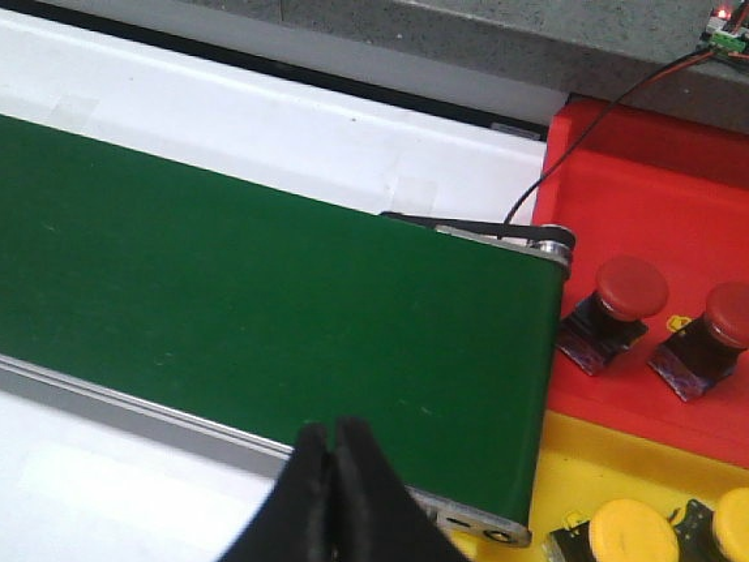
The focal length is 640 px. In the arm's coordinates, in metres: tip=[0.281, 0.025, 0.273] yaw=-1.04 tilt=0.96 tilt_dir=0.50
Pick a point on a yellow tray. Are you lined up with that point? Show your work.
Yellow tray: at (590, 463)
Going straight down, the gripper lands: below the image
Offset right in the image ~ 0.155 m
Offset up in the image ~ 0.090 m
Image right, in the arm's axes = (cos(yaw), sin(yaw)) = (cos(-1.04), sin(-1.04)) = (0.506, -0.862)
Image up, in the arm's axes = (-sin(yaw), cos(yaw)) = (0.862, 0.506)
Move = offset right * image right + offset up * image up = 0.155 * (0.506, -0.862) + 0.090 * (0.862, 0.506) = (0.156, -0.088) m
New position = tip + move = (0.281, 0.025) + (0.156, -0.088) = (0.437, -0.063) m
Length of the move = sqrt(0.156**2 + (-0.088)**2) = 0.179 m
Lined up (within 0.02 m)? 0.179 >= 0.02, so no
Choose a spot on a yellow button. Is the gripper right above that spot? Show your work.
Yellow button: at (634, 547)
Going straight down, the gripper lands: below the image
Offset right in the image ~ 0.134 m
Offset up in the image ~ 0.029 m
Image right, in the arm's axes = (cos(yaw), sin(yaw)) = (cos(-1.04), sin(-1.04)) = (0.506, -0.862)
Image up, in the arm's axes = (-sin(yaw), cos(yaw)) = (0.862, 0.506)
Move = offset right * image right + offset up * image up = 0.134 * (0.506, -0.862) + 0.029 * (0.862, 0.506) = (0.093, -0.101) m
New position = tip + move = (0.281, 0.025) + (0.093, -0.101) = (0.374, -0.076) m
Length of the move = sqrt(0.093**2 + (-0.101)**2) = 0.137 m
Lined up (within 0.02 m)? 0.137 >= 0.02, so no
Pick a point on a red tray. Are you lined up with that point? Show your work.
Red tray: at (654, 189)
Going straight down, the gripper lands: below the image
Offset right in the image ~ 0.246 m
Offset up in the image ~ 0.295 m
Image right, in the arm's axes = (cos(yaw), sin(yaw)) = (cos(-1.04), sin(-1.04)) = (0.506, -0.862)
Image up, in the arm's axes = (-sin(yaw), cos(yaw)) = (0.862, 0.506)
Move = offset right * image right + offset up * image up = 0.246 * (0.506, -0.862) + 0.295 * (0.862, 0.506) = (0.379, -0.063) m
New position = tip + move = (0.281, 0.025) + (0.379, -0.063) = (0.660, -0.038) m
Length of the move = sqrt(0.379**2 + (-0.063)**2) = 0.384 m
Lined up (within 0.02 m)? 0.384 >= 0.02, so no
